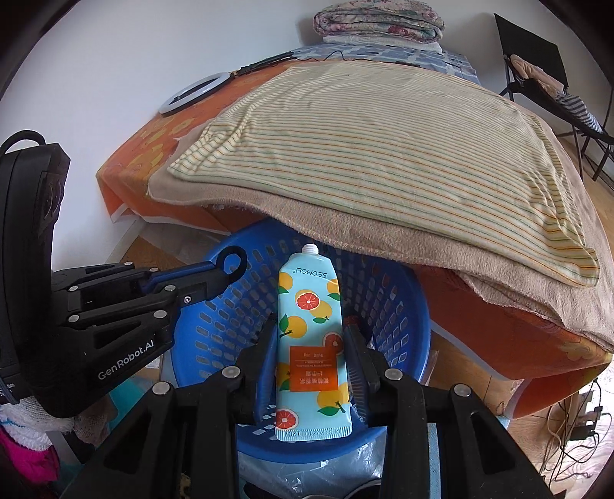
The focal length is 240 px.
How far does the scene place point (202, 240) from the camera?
2.047 feet

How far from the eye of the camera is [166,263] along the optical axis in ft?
2.011

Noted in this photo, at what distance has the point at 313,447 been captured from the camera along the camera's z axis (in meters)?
0.147

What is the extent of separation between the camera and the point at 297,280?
0.395ft

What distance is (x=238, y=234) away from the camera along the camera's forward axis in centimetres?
25.9

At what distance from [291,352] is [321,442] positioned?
0.119 metres

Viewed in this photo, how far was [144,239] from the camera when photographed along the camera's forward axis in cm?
69.4

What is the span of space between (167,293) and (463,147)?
1.003 feet

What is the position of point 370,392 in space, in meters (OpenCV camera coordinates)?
(0.020, 0.042, 0.069)

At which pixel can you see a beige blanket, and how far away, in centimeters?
(383, 234), 16.4 centimeters

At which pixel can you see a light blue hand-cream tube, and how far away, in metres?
[311,341], 0.106 metres

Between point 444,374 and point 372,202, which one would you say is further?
point 444,374

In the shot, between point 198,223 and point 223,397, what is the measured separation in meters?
0.411

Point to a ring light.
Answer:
[195,92]

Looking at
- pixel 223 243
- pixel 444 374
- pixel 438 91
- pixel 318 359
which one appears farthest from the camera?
pixel 444 374

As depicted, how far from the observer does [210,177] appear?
0.222 metres

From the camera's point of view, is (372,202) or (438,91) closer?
(372,202)

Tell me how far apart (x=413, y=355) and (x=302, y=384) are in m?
0.120

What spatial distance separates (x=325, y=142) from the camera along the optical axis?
0.226m

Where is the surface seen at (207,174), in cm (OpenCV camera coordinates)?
(-11.0, -10.0, 22.4)
